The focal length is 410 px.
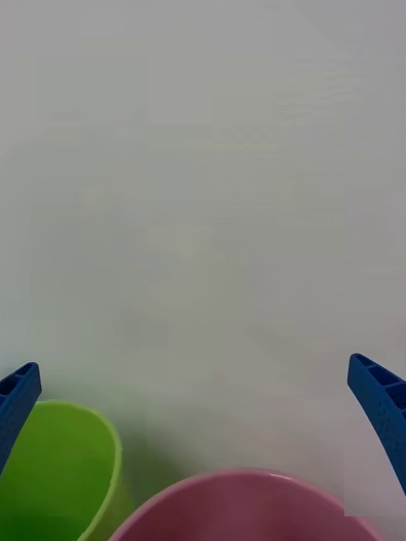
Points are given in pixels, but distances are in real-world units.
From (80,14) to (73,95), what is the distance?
54mm

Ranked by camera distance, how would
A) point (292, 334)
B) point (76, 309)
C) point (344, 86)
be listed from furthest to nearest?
1. point (76, 309)
2. point (292, 334)
3. point (344, 86)

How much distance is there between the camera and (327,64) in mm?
246

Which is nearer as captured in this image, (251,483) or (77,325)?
(251,483)

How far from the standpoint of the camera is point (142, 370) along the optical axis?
368 millimetres

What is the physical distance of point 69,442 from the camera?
0.35 metres

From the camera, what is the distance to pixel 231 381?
1.081 ft

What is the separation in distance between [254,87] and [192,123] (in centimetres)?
4.7

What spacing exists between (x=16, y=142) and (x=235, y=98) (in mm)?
188

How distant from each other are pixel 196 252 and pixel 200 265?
1.1cm

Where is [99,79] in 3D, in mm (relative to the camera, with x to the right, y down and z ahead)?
(-75, -138, 284)

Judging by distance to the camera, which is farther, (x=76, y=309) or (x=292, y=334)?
(x=76, y=309)

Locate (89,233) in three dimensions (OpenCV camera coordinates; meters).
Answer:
(-0.093, -0.030, 0.330)

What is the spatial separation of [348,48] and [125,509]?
13.27 inches

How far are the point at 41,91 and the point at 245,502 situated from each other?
0.33 m

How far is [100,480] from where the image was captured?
34.8cm

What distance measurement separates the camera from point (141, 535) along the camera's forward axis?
9.62 inches

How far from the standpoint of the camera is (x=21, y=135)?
1.057 feet

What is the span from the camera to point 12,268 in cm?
39.0

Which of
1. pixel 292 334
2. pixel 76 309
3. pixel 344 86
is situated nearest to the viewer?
pixel 344 86

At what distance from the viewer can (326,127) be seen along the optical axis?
0.832 ft

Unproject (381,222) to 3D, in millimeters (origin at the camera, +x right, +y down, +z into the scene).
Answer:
(113, -30, 257)

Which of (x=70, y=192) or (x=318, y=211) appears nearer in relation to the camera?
(x=318, y=211)
